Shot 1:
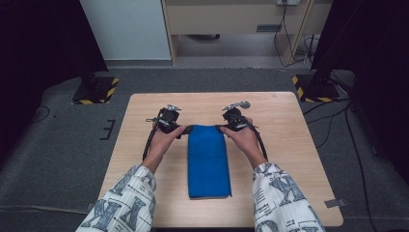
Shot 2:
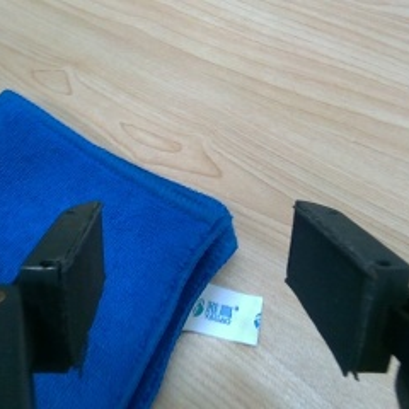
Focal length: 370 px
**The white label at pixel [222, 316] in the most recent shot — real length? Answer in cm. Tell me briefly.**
2.9 centimetres.

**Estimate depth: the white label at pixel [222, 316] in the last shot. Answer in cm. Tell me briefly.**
Its depth is about 15.5 centimetres.

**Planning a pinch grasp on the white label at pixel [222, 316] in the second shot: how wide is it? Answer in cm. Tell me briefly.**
2.0 centimetres, roughly.

